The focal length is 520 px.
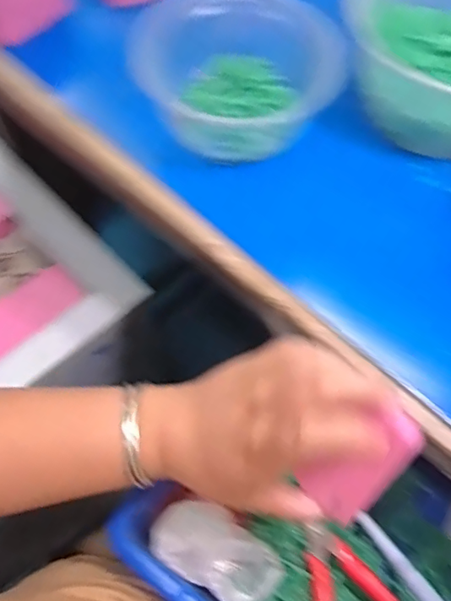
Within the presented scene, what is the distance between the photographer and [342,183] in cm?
41.4

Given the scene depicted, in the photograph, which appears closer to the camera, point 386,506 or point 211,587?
point 211,587

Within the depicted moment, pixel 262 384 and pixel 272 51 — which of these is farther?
pixel 272 51

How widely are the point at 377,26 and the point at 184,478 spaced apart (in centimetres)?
33.7

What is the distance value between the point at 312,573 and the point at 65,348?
287 mm

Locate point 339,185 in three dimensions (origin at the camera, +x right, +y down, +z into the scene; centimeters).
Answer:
(9.0, -9.0, 41.4)

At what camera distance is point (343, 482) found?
268mm

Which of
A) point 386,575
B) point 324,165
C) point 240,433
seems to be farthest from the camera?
point 324,165

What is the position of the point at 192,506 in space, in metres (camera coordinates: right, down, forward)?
(-0.024, 0.147, 0.365)

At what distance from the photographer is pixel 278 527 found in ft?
1.231

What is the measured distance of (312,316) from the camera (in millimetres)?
336

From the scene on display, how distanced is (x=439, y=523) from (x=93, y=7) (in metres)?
0.509

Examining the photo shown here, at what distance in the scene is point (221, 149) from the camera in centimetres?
38.8

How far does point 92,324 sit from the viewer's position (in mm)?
494

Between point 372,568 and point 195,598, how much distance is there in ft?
0.426

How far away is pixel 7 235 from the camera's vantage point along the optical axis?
59.0cm

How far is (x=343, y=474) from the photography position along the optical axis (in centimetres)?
26.4

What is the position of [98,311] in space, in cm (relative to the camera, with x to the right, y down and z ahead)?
(-12.0, 1.1, 49.9)

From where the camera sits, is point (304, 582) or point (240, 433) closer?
point (240, 433)

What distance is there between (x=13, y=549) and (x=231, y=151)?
1.180 feet

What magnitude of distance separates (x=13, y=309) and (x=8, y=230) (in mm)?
102

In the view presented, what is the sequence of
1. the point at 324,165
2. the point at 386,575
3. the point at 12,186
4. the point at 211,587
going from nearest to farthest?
the point at 211,587, the point at 386,575, the point at 324,165, the point at 12,186

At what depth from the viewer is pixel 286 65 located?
0.418 m
